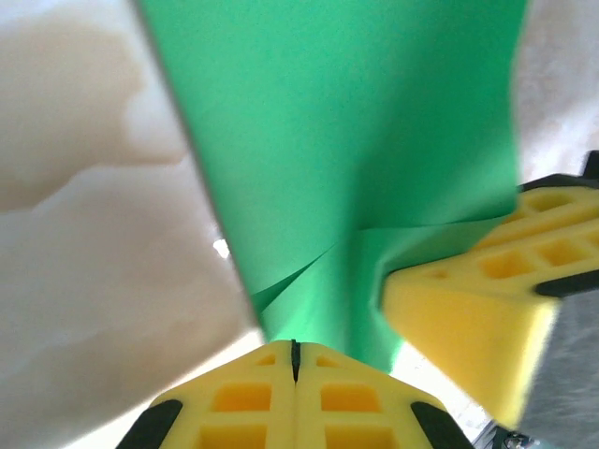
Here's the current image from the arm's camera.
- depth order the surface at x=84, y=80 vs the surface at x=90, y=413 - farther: the surface at x=90, y=413
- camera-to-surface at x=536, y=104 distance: 0.168 m
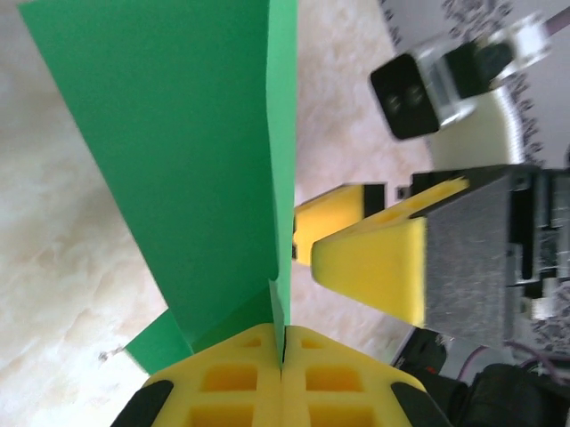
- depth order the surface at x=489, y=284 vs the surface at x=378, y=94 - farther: the surface at x=378, y=94
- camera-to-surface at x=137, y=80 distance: 0.075 m
